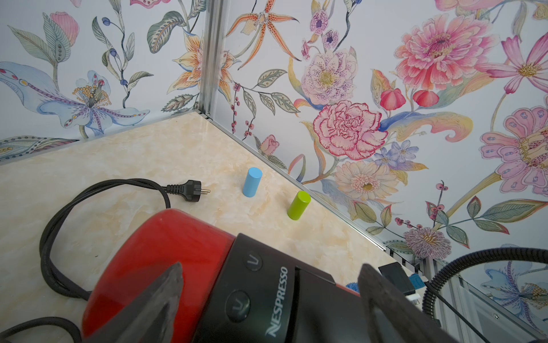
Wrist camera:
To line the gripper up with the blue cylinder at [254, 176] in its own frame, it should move 34 mm to the left and 99 mm down.
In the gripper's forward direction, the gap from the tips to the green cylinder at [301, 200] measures 250 mm.
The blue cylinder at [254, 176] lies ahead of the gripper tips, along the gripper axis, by 269 mm.
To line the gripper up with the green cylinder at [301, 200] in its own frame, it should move 60 mm to the right and 140 mm down.
